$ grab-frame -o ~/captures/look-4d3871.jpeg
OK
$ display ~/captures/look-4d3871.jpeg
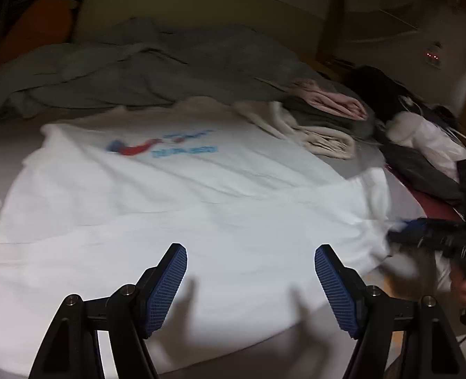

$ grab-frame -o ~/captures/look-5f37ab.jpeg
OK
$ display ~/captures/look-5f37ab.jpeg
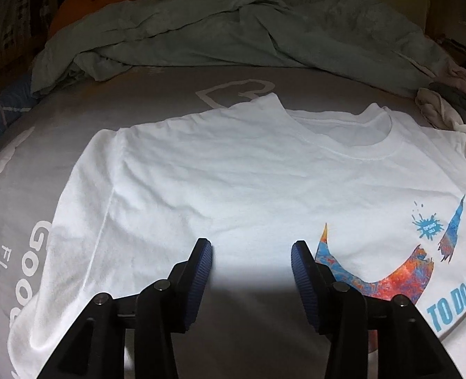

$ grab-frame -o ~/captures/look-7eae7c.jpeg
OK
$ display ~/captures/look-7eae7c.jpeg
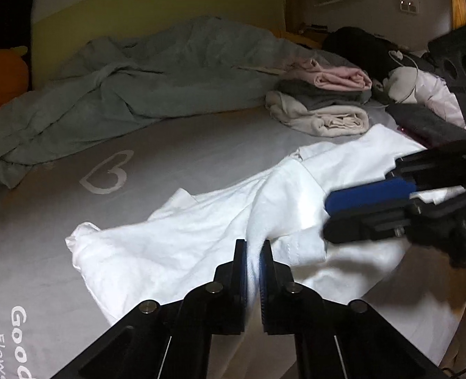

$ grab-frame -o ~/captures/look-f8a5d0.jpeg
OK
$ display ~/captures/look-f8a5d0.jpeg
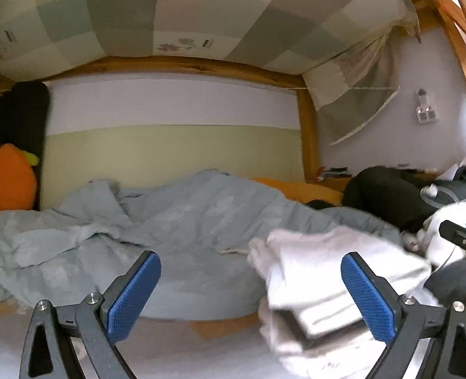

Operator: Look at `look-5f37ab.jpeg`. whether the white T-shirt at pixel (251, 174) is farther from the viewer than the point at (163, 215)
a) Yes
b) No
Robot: a) Yes
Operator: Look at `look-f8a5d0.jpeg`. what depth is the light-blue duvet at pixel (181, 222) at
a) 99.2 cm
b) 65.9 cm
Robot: b) 65.9 cm
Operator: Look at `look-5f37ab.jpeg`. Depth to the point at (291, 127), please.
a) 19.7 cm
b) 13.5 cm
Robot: a) 19.7 cm
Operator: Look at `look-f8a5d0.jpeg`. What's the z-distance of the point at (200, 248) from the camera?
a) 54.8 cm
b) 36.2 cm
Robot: a) 54.8 cm
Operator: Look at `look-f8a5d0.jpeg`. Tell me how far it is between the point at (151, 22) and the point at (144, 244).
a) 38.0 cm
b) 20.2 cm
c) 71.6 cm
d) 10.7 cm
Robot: c) 71.6 cm
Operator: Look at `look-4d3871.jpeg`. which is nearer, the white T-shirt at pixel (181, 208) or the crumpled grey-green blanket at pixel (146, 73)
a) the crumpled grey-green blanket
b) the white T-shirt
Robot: b) the white T-shirt
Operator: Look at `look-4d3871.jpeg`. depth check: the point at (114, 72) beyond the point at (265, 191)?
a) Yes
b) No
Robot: a) Yes
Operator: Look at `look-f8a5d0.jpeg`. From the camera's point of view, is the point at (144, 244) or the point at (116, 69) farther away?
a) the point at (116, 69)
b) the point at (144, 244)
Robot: a) the point at (116, 69)
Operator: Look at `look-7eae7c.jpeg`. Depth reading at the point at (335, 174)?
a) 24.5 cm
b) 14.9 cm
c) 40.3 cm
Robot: a) 24.5 cm
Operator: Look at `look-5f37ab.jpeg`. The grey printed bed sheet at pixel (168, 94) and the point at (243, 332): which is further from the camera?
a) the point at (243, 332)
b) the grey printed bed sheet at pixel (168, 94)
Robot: b) the grey printed bed sheet at pixel (168, 94)
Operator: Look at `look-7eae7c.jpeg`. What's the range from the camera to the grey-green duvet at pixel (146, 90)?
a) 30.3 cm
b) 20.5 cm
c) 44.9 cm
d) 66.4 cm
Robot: c) 44.9 cm
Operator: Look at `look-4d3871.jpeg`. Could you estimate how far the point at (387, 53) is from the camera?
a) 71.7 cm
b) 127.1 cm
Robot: a) 71.7 cm
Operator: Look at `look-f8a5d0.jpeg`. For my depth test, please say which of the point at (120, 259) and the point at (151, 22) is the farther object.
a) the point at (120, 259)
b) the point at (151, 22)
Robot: b) the point at (151, 22)
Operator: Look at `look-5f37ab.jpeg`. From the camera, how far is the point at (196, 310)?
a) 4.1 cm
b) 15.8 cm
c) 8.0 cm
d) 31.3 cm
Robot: c) 8.0 cm
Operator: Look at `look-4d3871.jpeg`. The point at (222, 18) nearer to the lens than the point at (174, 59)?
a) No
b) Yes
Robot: a) No
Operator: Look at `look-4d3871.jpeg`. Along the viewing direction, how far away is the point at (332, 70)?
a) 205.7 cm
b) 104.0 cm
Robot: b) 104.0 cm
